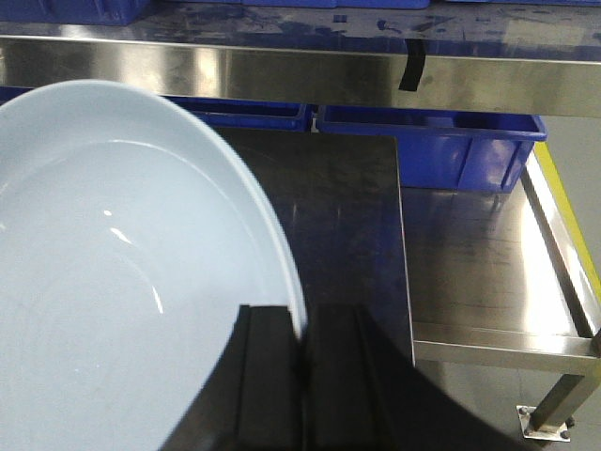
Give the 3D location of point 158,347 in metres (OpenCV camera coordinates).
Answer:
(-0.047, 0.047, 0.158)

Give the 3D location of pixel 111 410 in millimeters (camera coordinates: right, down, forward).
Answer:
(-62, 67, 156)

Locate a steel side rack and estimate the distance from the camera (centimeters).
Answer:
(497,272), 93.6 centimeters

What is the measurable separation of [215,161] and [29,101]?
0.068 meters

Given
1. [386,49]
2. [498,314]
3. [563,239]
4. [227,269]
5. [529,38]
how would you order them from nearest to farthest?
1. [227,269]
2. [386,49]
3. [529,38]
4. [498,314]
5. [563,239]

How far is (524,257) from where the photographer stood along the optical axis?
3.165 feet

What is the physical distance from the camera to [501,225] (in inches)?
40.80

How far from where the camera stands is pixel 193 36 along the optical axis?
506 mm

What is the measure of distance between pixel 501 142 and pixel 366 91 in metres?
0.636

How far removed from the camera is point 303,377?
9.3cm

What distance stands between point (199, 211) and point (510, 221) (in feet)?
3.367

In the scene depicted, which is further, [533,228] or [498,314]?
[533,228]

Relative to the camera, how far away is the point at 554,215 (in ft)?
3.319

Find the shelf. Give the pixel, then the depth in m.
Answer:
(283, 66), 0.484 m

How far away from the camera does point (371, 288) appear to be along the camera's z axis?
37.1cm

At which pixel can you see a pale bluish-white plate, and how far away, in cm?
(123, 282), 16.5 cm

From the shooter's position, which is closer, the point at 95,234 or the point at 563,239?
the point at 95,234

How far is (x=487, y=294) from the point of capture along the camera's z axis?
2.939ft

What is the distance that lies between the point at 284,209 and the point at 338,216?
5.2 centimetres

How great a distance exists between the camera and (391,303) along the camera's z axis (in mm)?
361
